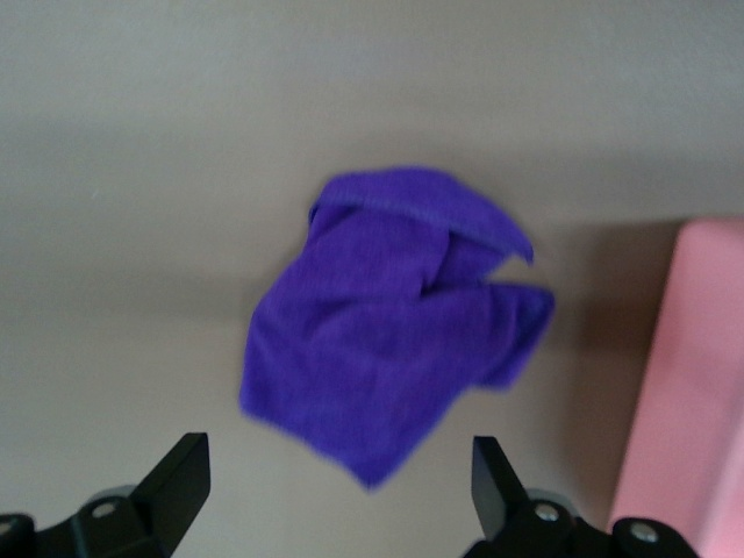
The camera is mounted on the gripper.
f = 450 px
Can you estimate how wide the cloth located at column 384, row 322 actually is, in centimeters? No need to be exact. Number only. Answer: 17
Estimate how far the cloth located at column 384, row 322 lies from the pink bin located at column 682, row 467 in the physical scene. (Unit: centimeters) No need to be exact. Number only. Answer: 20
